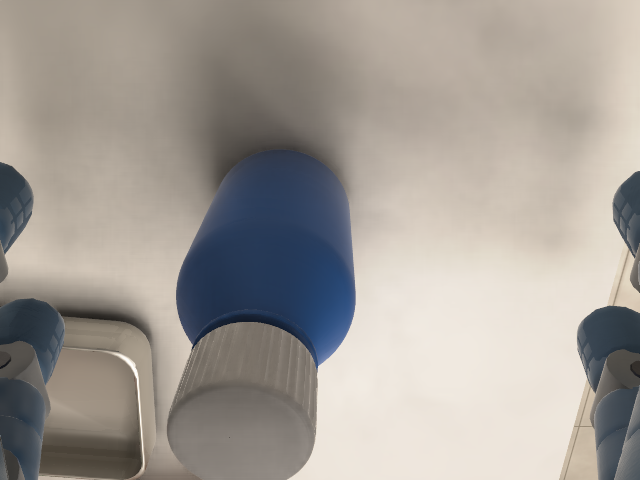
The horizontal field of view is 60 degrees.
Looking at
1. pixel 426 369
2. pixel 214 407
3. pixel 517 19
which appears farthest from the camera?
pixel 426 369

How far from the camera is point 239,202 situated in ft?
0.411

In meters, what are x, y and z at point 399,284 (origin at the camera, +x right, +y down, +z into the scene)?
(0.026, 0.014, 0.179)

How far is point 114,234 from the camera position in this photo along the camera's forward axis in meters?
0.173

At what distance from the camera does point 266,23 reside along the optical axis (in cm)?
14.4

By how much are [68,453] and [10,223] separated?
0.126 m

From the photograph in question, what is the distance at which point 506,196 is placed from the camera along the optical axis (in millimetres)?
165

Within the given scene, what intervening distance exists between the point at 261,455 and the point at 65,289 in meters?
0.121

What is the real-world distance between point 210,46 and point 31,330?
0.275ft

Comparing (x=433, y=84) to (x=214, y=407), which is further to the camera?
(x=433, y=84)

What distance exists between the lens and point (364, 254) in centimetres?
17.5

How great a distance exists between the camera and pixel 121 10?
0.143 meters

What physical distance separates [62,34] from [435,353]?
0.150 metres

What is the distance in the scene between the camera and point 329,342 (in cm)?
11.5

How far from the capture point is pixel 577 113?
153mm

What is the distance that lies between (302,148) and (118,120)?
52 mm

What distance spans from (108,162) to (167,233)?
0.027 meters

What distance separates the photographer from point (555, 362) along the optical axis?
0.193 metres

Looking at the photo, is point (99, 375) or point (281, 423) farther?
point (99, 375)

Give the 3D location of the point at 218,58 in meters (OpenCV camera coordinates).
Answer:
(-0.027, -0.048, 0.148)

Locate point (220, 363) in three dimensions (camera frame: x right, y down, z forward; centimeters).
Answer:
(-1.6, 1.9, 8.7)

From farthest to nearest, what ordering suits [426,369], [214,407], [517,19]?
[426,369] > [517,19] > [214,407]

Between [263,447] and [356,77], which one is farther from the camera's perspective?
[356,77]
